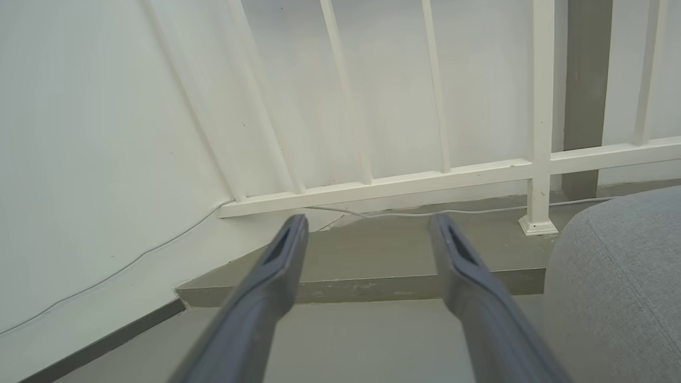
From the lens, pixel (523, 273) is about 603 mm away.
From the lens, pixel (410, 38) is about 806 mm away.
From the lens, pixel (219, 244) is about 932 mm away.
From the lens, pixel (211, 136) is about 825 mm away.
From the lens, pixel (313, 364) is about 630 mm away.
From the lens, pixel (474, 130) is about 864 mm away.
